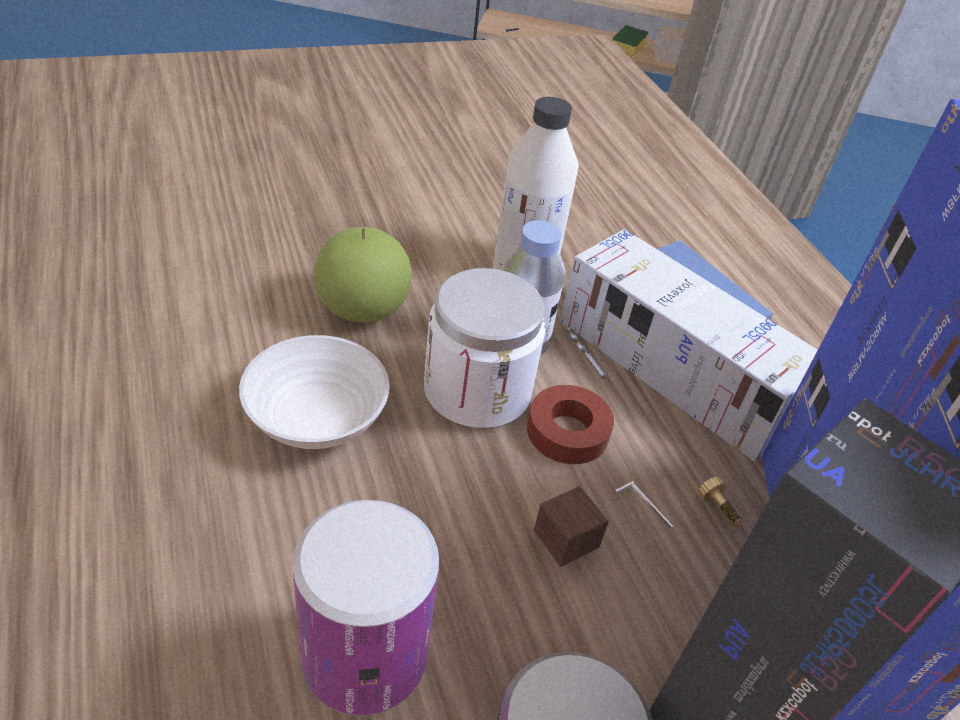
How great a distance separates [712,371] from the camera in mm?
638

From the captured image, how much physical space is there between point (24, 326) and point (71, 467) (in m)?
0.158

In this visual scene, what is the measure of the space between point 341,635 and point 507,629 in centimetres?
14.6

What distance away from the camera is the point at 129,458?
0.590m

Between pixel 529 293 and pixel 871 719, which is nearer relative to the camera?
pixel 871 719

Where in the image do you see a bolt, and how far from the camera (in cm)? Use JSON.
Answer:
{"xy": [715, 494], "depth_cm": 60.6}

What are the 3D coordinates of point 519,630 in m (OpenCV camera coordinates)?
(0.025, 0.169, 0.527)

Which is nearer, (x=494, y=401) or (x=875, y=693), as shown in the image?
(x=875, y=693)

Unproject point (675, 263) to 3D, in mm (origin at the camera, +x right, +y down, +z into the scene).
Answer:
(162, -80, 700)

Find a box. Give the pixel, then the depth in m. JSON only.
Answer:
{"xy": [686, 339], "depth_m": 0.643}

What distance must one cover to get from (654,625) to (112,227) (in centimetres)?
58.2

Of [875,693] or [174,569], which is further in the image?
[174,569]

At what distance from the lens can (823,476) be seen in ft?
1.113

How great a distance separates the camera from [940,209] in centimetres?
44.0

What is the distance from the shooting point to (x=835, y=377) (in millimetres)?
539

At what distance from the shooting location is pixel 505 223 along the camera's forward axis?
2.420 ft

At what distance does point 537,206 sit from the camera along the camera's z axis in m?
0.708

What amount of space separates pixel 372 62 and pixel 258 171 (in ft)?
0.940

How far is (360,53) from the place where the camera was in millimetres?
1078
